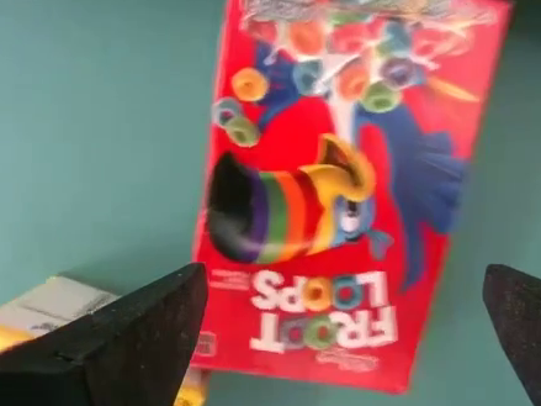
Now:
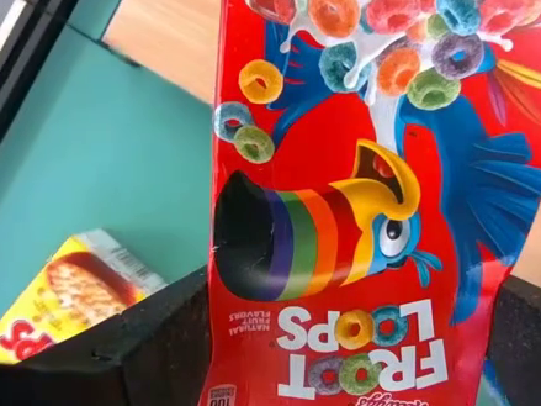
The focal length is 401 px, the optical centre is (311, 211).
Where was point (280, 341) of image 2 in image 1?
moved
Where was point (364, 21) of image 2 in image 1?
moved
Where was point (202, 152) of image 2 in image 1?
[172, 44]
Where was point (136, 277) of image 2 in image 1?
hidden
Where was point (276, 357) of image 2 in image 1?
moved
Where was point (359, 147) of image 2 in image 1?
moved
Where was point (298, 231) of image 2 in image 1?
moved
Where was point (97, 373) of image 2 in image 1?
on the gripper
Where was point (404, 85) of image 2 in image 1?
moved
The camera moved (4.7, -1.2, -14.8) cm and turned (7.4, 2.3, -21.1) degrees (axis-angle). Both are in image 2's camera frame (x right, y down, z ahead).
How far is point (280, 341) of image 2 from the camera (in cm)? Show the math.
Same point in image 1: it moved, so can't triangulate
Depth by eye ≈ 8.9 cm
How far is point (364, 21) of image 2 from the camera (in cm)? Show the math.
Same point in image 1: it moved, so can't triangulate
Depth by eye ≈ 7.3 cm
